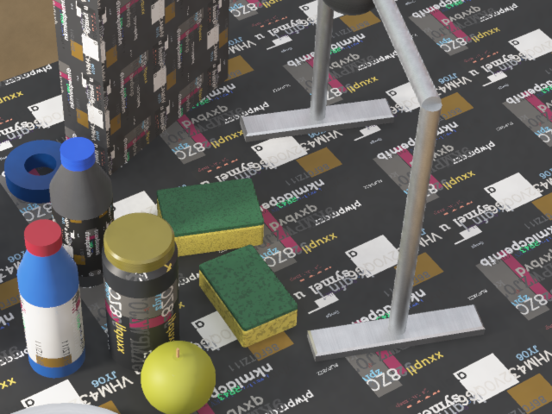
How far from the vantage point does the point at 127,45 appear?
53.11 inches

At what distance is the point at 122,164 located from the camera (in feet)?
4.735

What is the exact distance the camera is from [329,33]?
140.5 centimetres

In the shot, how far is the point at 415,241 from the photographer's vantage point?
1199 mm

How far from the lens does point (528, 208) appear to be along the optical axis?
142.5cm

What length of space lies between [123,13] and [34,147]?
193 mm

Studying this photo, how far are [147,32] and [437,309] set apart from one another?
0.383 m

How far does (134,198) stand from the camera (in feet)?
4.638

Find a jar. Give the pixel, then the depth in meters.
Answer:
(140,287), 1.176 meters

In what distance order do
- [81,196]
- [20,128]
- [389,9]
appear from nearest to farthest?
[389,9] → [81,196] → [20,128]

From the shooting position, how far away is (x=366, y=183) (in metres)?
1.441

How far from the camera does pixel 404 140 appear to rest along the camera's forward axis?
148.8 centimetres

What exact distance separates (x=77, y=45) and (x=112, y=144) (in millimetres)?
120

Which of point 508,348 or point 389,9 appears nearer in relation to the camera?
point 389,9

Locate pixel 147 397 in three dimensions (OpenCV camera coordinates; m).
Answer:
(-0.109, 0.162, 1.210)

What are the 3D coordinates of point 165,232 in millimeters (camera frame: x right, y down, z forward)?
(-92, 21, 1182)

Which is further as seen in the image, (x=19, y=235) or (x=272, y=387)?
(x=19, y=235)

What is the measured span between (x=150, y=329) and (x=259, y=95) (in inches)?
15.55
